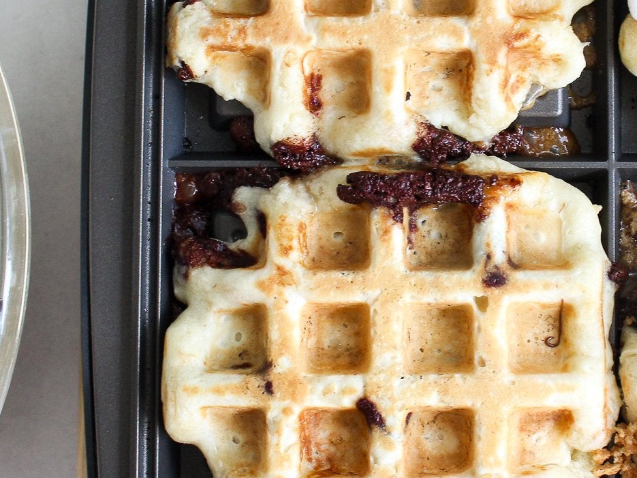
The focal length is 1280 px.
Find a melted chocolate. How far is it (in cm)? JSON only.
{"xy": [418, 188], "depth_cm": 29.6}
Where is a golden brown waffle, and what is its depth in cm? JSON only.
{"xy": [398, 374], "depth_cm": 29.2}
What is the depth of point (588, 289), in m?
0.294
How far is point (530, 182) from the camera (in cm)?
30.0
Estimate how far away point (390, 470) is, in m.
0.290
